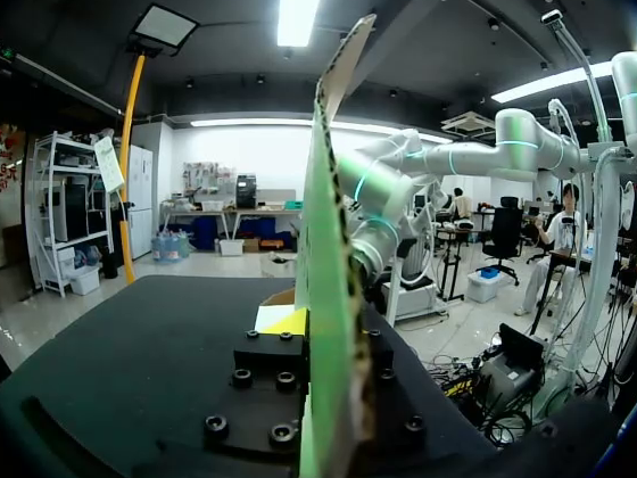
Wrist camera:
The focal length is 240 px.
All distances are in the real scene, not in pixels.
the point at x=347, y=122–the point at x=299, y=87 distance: 4 ft
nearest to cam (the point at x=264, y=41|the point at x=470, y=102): the point at x=264, y=41
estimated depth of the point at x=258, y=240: 14 ft
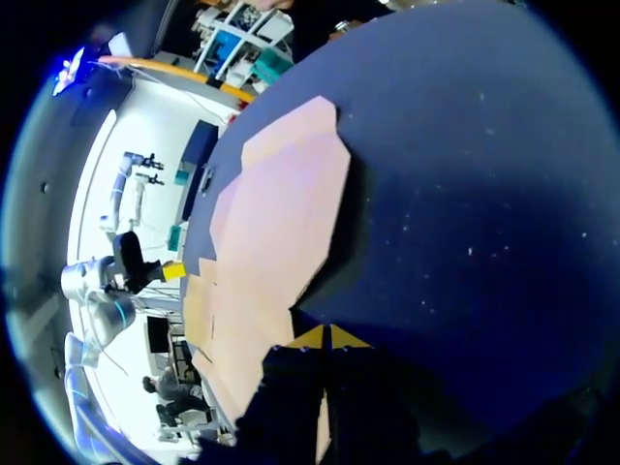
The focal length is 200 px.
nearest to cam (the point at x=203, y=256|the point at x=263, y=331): the point at x=263, y=331
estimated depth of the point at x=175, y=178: 5 ft
